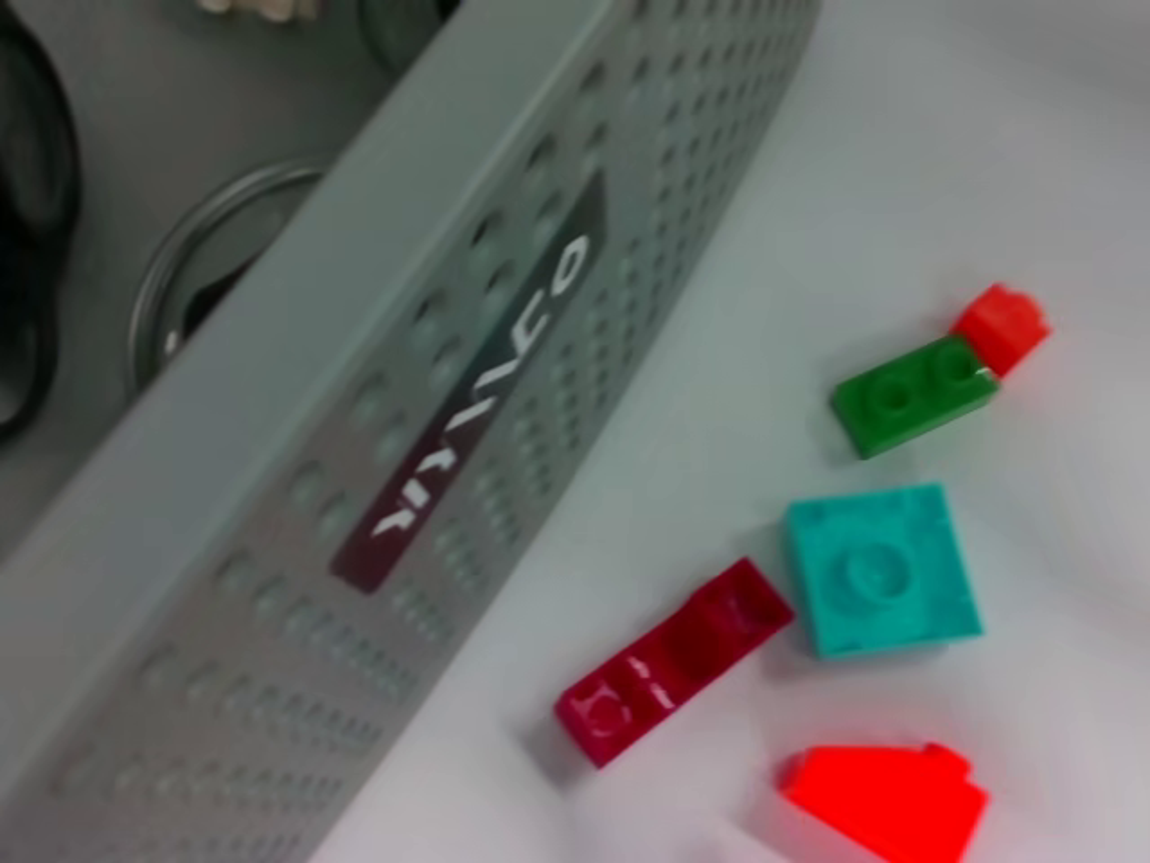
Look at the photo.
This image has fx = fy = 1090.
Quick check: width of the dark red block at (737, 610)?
roughly 1.4 cm
